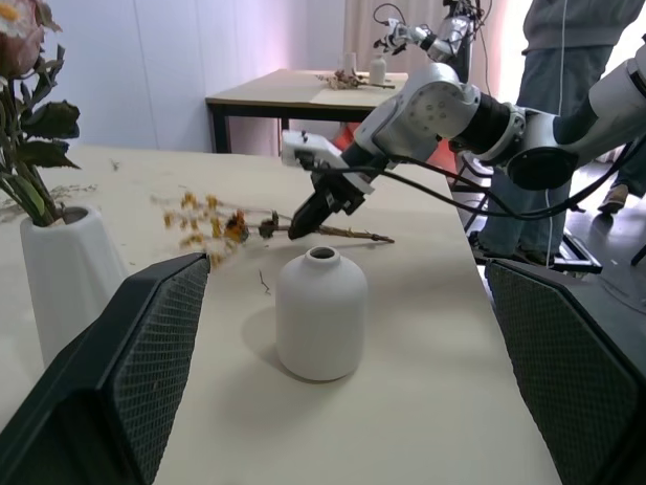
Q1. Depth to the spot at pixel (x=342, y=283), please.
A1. about 29cm

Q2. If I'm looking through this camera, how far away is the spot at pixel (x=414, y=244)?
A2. about 52cm

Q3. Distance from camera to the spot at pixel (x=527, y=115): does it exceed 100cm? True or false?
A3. false

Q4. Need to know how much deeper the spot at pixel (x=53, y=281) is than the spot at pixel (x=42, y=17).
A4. about 6cm

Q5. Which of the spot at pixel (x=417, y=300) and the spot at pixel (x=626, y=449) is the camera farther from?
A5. the spot at pixel (x=417, y=300)

